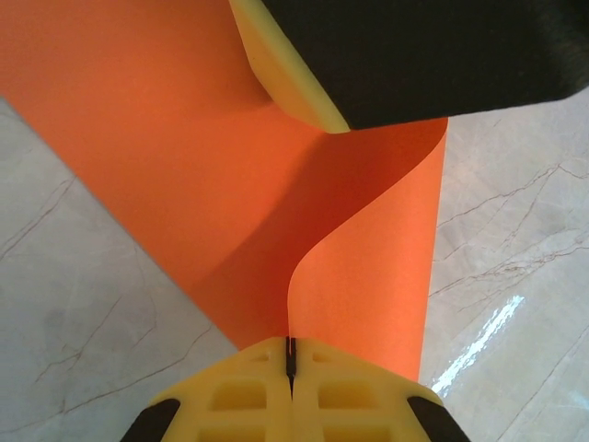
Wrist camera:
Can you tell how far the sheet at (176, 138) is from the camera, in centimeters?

I'd say 10 cm.

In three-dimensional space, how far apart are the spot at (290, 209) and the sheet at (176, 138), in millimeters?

Around 38 mm, point to point.

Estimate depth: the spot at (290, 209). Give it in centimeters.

11 cm or so.

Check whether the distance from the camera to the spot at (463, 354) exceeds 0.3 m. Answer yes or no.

No.

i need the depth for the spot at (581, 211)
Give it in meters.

I'd estimate 0.16 m.

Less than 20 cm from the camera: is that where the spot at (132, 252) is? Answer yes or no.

Yes.

